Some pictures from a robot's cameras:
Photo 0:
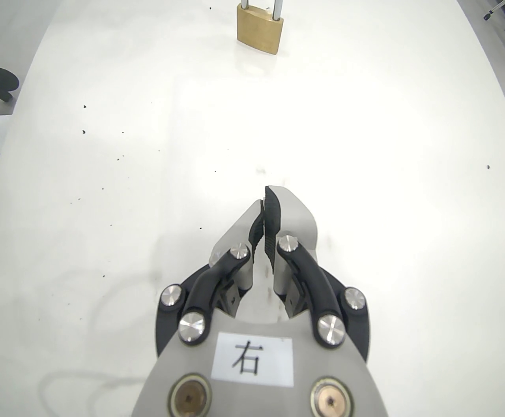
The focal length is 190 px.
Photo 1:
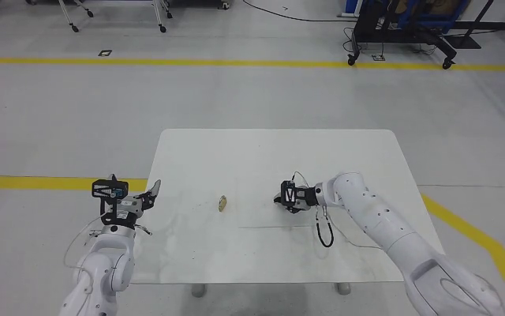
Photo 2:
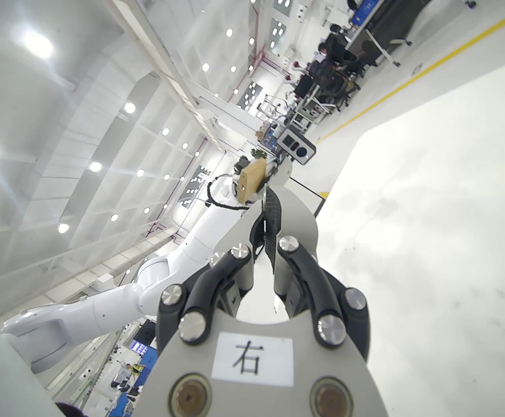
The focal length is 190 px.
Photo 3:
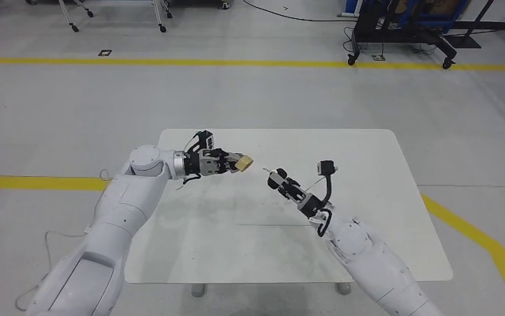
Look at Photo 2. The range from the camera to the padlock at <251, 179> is 18.7 cm.
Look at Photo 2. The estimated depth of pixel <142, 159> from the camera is 449.0 cm.
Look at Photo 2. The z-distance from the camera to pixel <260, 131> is 497.6 cm.
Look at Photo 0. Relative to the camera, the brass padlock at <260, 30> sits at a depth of 17.1 cm.
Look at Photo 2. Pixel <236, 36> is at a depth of 499.6 cm.
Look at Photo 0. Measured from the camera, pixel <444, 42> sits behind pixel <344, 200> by 6.1 cm.
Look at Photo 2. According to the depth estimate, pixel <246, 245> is 8.8 cm from the camera.
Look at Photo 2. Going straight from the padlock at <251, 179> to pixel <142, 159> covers 516.0 cm.
